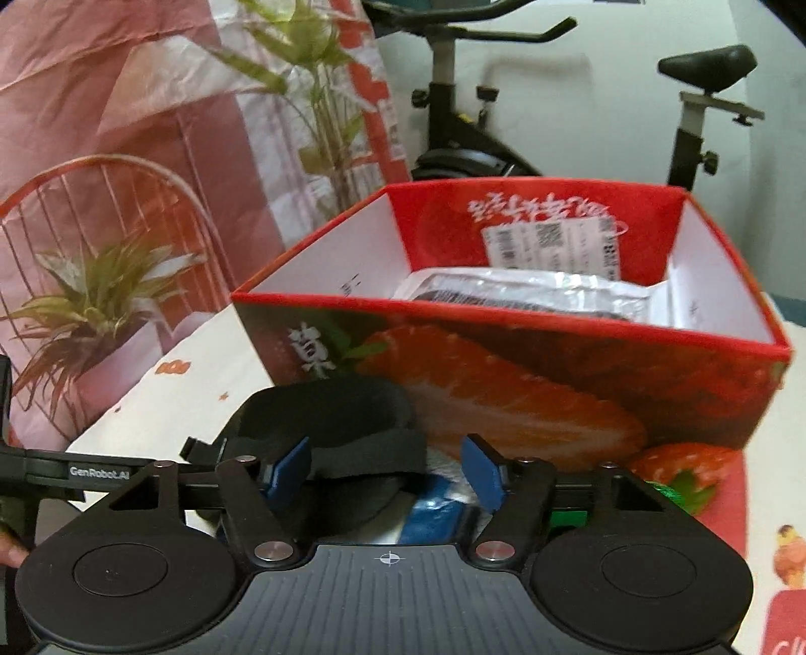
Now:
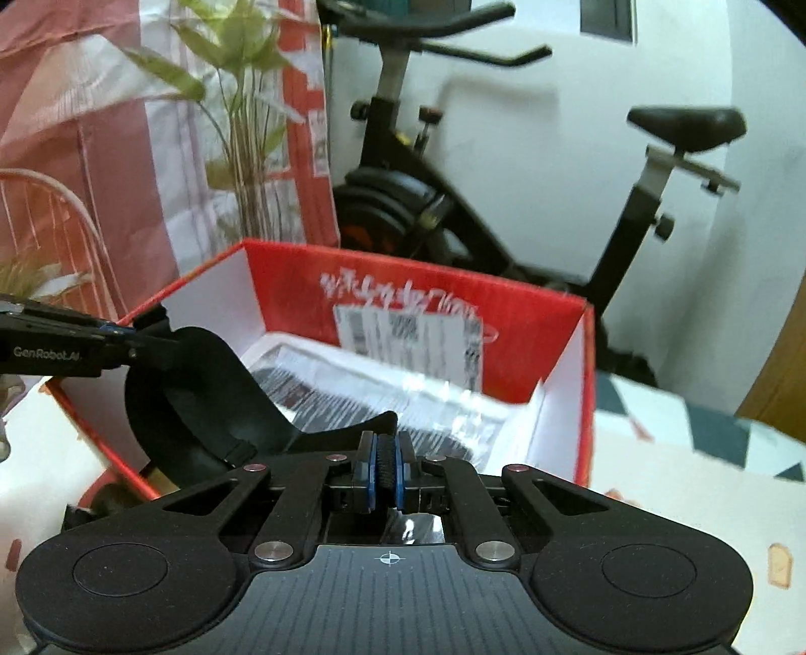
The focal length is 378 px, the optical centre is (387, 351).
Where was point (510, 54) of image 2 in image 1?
[540, 31]
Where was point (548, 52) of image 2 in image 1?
[573, 23]
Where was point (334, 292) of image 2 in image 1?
[483, 216]
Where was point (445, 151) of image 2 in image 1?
[499, 129]
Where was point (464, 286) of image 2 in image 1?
[595, 190]
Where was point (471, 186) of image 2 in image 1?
[529, 157]
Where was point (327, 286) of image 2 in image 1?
[475, 212]
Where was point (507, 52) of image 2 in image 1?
[537, 29]
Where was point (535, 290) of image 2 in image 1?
[649, 186]
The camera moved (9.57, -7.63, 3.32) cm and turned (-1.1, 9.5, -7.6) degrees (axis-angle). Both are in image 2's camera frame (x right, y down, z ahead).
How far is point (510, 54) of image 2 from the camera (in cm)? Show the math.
In image 1: (540, 31)
Lens distortion: too large to triangulate
Estimated depth ≈ 70.4 cm
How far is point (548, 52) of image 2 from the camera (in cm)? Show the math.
In image 1: (573, 23)
Lens distortion: too large to triangulate
Estimated depth ≈ 58.7 cm
